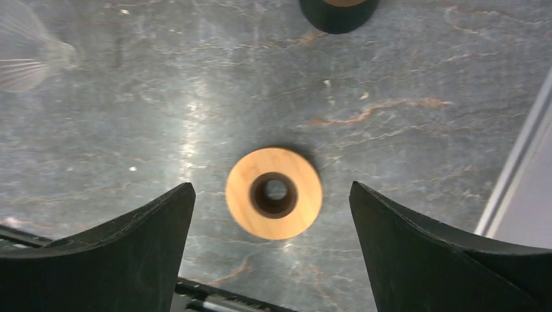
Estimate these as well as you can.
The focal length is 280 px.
| the round wooden collar at [275, 219] forward separation from the jaw tips along the gripper's pointing direction (cm) | 8.3 |
| lateral move to align with the round wooden collar at [275, 219] (cm; count left as positive) | -0.3 |
